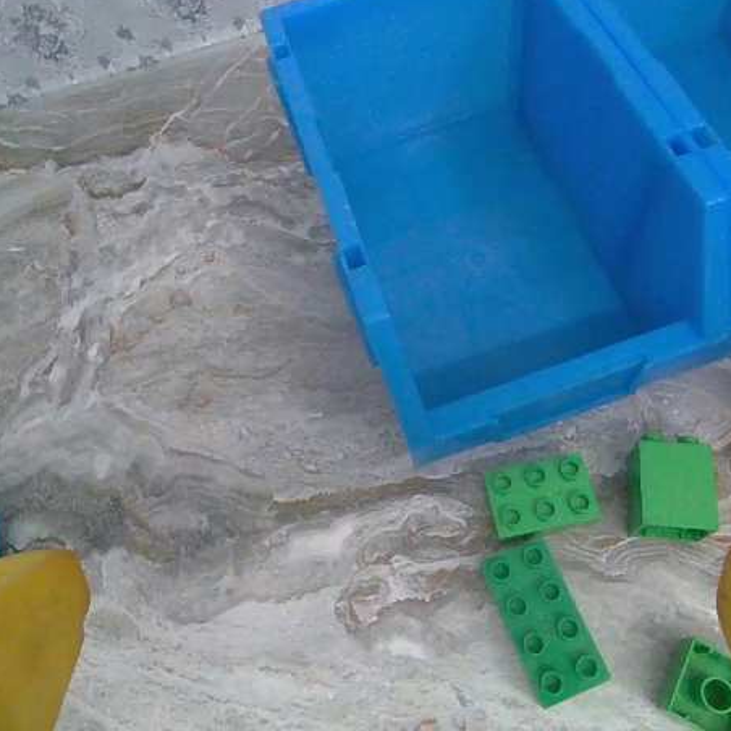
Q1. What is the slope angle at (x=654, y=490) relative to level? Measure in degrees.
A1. 2

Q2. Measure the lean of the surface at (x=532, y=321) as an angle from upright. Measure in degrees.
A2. 89

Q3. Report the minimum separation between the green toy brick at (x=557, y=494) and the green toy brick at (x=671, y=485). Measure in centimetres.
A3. 1.3

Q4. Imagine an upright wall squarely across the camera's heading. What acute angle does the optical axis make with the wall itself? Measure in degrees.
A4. 26

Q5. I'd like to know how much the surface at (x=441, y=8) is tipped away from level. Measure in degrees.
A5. 88

